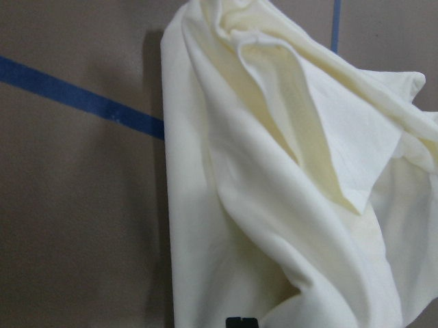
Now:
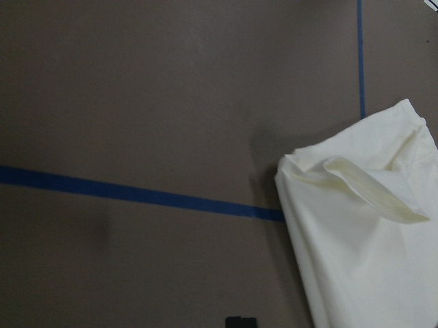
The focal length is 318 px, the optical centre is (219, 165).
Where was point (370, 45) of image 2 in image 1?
out of view
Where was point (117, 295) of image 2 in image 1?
out of view
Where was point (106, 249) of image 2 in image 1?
out of view
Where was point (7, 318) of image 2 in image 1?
out of view
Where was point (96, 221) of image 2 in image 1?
out of view
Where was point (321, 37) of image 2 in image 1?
out of view
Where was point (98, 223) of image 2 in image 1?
out of view
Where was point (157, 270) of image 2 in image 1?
out of view
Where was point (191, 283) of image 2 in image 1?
out of view
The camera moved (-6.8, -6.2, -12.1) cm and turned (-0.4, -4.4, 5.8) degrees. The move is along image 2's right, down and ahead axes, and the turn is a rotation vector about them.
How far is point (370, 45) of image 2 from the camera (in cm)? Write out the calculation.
In image 1: out of view, so can't triangulate
Estimated depth ≈ 43.1 cm
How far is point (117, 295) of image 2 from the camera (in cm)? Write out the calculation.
In image 1: out of view, so can't triangulate
Estimated depth ≈ 20.9 cm
